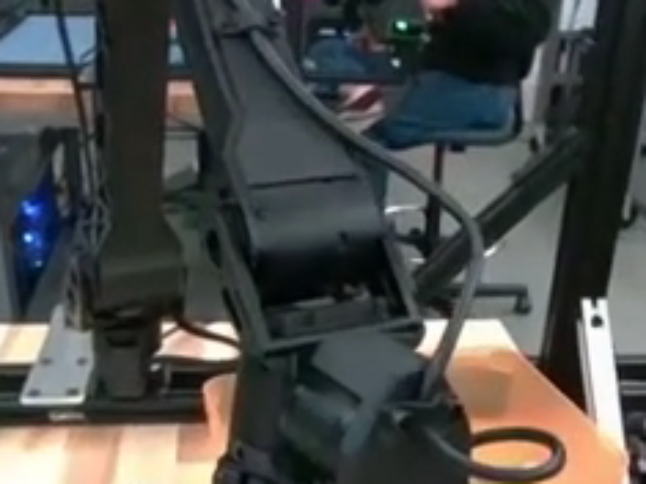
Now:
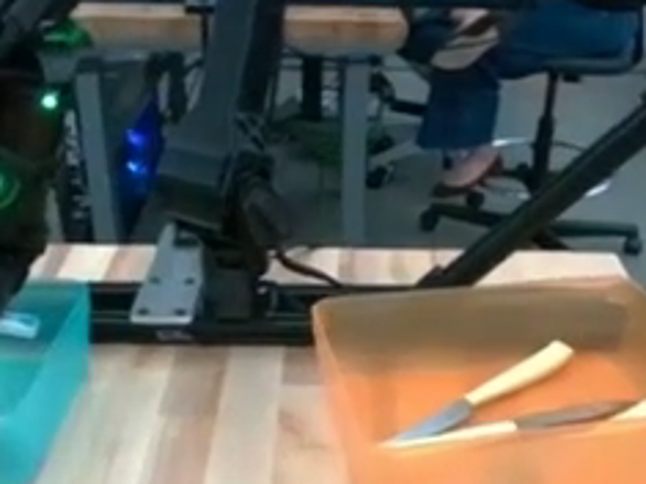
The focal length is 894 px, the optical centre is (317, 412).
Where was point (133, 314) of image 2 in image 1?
[23, 396]
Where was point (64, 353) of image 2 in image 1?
out of view
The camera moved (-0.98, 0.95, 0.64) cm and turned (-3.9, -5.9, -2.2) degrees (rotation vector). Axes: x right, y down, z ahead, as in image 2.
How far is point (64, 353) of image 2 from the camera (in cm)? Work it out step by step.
In image 1: out of view, so can't triangulate
Estimated depth ≈ 62.6 cm
